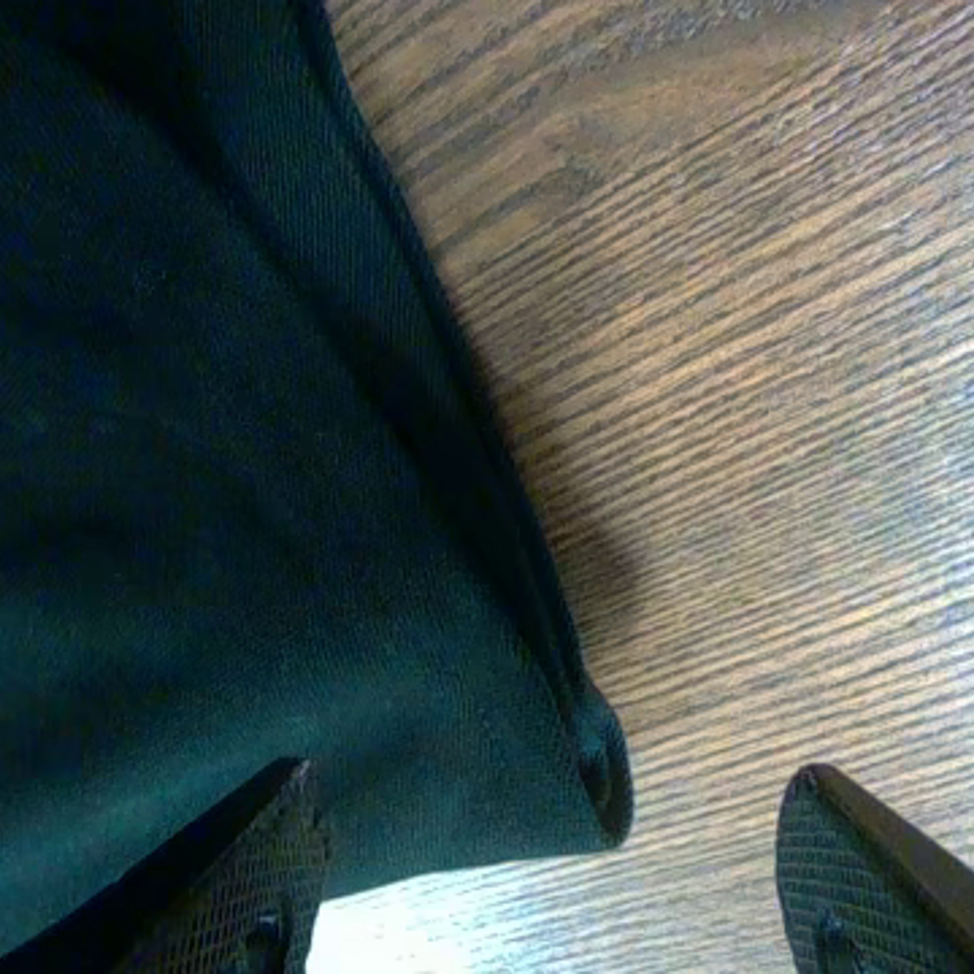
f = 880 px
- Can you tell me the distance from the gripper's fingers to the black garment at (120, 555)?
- Looks like 9.4 centimetres.
